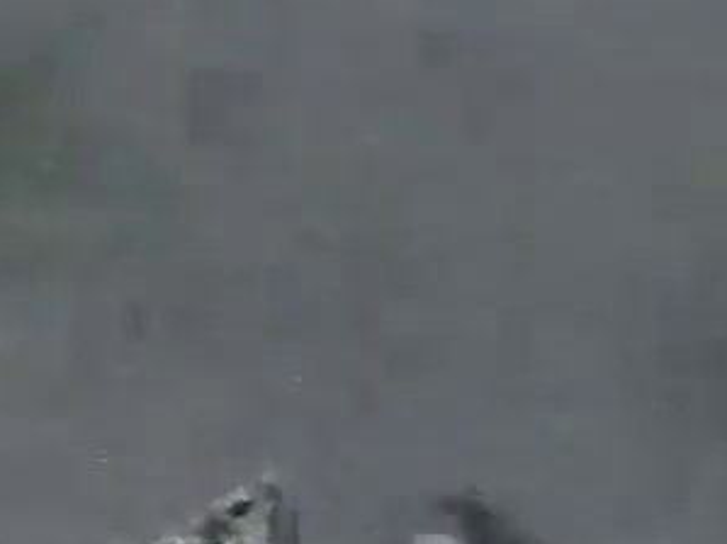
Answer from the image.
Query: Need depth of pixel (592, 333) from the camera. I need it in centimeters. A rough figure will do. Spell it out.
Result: Twenty-five centimetres.
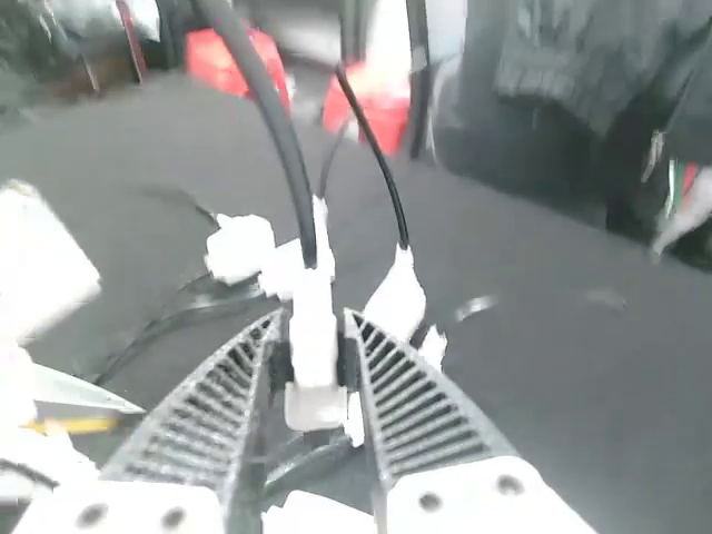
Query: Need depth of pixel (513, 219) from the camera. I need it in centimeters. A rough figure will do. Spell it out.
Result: Forty-seven centimetres.
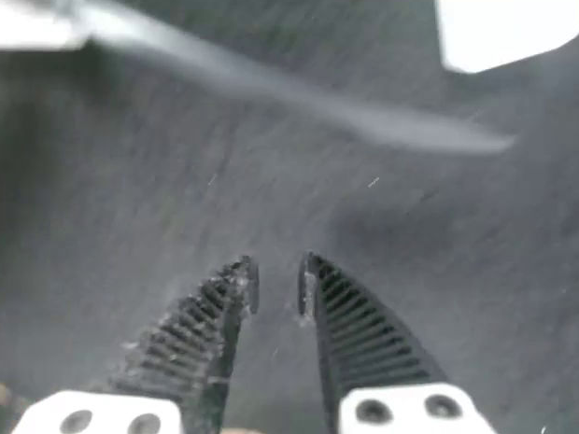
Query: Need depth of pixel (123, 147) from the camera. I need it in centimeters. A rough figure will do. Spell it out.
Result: Fifteen centimetres.
